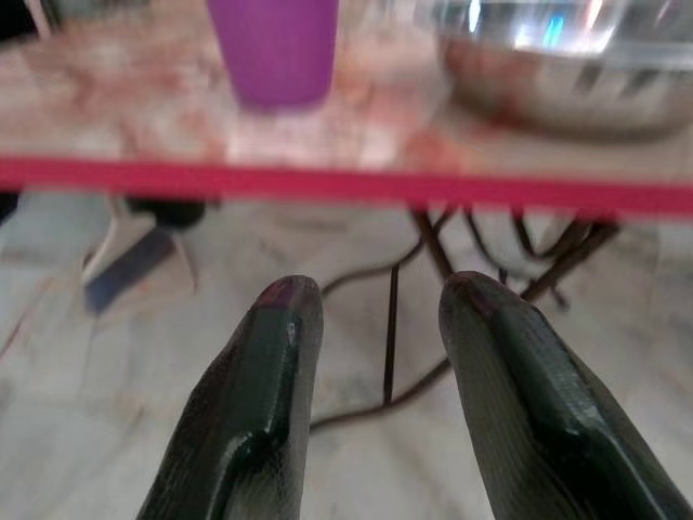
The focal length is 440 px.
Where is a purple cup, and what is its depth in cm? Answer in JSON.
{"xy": [274, 49], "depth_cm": 20.5}
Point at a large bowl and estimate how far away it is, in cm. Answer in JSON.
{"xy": [563, 60], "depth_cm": 16.3}
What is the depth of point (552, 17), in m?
0.266
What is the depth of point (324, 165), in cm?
18.4
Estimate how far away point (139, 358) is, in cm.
103.4
